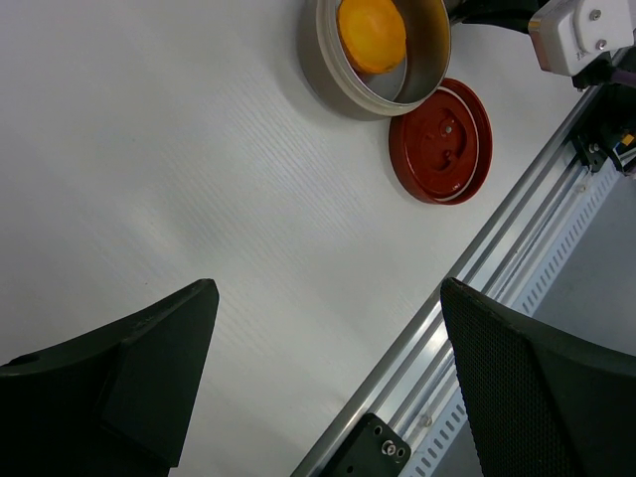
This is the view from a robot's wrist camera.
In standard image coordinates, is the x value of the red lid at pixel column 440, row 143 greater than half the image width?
yes
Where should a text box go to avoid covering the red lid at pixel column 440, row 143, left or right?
left
